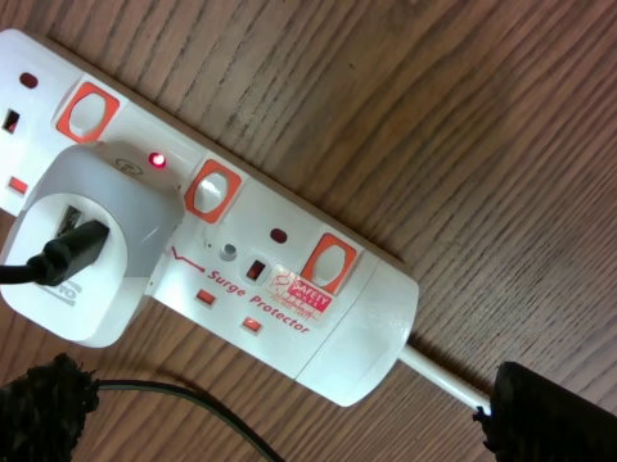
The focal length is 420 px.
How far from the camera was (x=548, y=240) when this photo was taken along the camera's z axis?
187mm

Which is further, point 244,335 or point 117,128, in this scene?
point 244,335

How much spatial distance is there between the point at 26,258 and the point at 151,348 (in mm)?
94

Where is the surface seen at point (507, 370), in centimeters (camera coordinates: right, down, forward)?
(4.3, 3.0, 9.2)

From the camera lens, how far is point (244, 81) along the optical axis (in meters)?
0.169

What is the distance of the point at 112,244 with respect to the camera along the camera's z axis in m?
0.127

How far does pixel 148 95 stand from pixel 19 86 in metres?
0.046

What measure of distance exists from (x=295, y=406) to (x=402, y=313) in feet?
0.280

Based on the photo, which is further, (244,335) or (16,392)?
(244,335)

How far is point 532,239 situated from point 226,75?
150mm

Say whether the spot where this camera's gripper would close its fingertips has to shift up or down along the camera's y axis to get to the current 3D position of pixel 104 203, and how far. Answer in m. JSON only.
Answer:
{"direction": "up", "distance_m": 0.043}

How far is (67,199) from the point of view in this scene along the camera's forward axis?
0.124m

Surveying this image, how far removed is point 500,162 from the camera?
0.177m

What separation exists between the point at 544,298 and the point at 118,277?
182 mm

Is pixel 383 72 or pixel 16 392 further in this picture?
pixel 383 72

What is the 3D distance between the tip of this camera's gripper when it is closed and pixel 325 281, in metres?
0.074

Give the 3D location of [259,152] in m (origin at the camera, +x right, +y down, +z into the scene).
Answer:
(-0.021, -0.034, 0.178)

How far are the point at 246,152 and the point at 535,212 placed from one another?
0.128 m

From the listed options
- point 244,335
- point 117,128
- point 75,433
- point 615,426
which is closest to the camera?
point 615,426

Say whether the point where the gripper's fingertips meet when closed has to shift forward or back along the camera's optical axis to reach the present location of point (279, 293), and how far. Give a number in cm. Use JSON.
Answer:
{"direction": "forward", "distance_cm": 7.4}

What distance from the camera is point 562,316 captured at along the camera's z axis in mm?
197

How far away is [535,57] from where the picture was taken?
0.543 feet

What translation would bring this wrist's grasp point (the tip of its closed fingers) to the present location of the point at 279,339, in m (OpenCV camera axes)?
(-0.008, 0.011, 0.080)

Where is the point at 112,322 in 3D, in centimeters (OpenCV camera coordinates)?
(-6.7, 3.2, 14.0)

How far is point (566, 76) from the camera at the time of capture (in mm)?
167

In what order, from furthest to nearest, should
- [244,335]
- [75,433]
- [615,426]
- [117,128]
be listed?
1. [244,335]
2. [117,128]
3. [75,433]
4. [615,426]

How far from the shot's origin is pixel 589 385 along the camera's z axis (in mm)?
208
